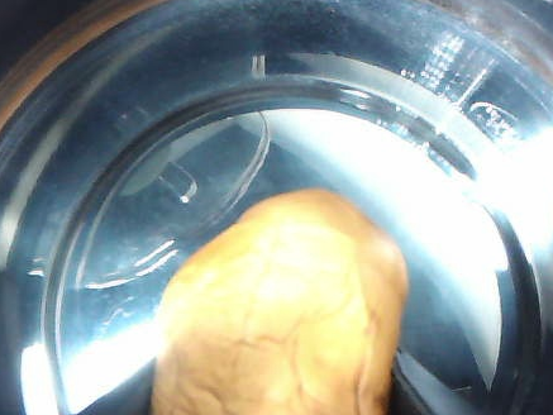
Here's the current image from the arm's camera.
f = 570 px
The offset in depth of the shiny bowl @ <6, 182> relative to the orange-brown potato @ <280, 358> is 6.2 cm.
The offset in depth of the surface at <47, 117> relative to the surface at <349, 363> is 5.9 cm.
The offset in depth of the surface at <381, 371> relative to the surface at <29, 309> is -6.1 cm.
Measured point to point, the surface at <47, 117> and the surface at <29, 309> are 5.4 cm apart.
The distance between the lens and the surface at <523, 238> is 15.5 cm.
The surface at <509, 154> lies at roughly 15.0 cm from the camera.
